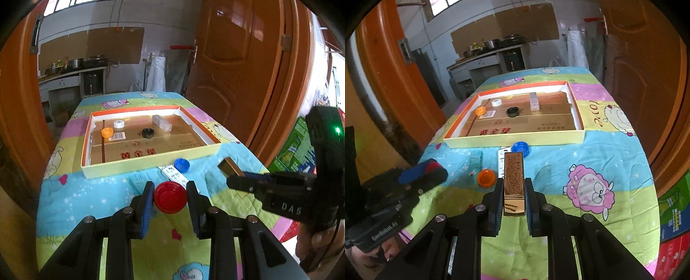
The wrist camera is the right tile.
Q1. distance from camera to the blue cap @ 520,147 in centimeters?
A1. approx. 23.2 centimeters

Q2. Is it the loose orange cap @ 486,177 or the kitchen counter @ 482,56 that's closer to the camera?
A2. the loose orange cap

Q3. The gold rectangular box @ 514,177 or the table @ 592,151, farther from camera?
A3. the table

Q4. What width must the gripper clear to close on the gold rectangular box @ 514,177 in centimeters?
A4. approx. 1.8 centimeters

